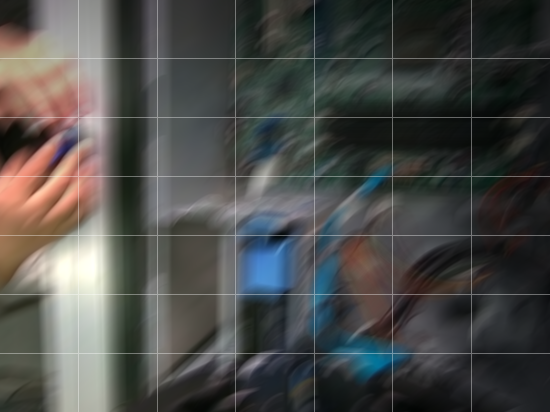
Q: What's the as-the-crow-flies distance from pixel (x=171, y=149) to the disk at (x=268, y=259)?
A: I'd say 11.8 centimeters.
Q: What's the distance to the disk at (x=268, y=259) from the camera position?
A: Depth: 18.1 centimeters.
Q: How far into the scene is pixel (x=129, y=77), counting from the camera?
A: Its depth is about 18.0 centimeters.
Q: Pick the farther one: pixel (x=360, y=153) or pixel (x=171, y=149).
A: Pixel (x=360, y=153) lies farther out.
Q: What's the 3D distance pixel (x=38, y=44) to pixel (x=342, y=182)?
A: Somewhere around 37.0 centimeters.
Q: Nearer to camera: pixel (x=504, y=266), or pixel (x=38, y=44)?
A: It looks like pixel (x=504, y=266) is nearer.
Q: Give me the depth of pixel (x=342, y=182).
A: Pixel (x=342, y=182) sits about 30.6 centimeters away.
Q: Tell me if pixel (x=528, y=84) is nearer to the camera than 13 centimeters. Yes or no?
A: No
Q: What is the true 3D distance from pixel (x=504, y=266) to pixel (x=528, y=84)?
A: About 14.0 centimeters, straight-line.
